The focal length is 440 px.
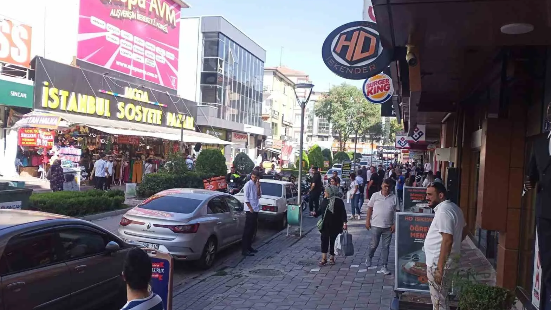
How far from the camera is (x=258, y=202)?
10.1m

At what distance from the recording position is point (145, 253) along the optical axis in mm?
2965

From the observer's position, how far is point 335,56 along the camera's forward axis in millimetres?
6722

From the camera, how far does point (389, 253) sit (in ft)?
33.4

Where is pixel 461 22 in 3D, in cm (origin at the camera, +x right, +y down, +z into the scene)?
(166, -118, 397)

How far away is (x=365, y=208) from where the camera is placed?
18.6 meters

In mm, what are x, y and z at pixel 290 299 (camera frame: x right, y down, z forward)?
(218, 2165, 6635)

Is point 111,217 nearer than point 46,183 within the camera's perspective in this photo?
Yes

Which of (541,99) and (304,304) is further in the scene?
(304,304)

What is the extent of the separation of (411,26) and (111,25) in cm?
2412

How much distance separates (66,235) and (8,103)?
51.9ft

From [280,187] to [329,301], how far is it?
25.0 ft

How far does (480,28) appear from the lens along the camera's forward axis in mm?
4069

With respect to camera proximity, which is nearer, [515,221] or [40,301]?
[40,301]

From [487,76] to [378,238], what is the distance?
3.43 metres

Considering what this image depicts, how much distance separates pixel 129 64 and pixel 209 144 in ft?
34.9

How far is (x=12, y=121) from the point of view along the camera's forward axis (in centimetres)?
1903

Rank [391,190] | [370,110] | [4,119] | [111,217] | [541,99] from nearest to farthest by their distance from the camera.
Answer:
[541,99] → [391,190] → [111,217] → [4,119] → [370,110]

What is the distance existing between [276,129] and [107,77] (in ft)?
117

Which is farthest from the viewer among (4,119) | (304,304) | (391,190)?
(4,119)

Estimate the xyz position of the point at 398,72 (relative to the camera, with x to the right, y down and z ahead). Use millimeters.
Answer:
(1703, -1139, 6151)

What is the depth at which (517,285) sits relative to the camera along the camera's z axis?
5890 mm

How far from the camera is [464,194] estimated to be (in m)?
10.3
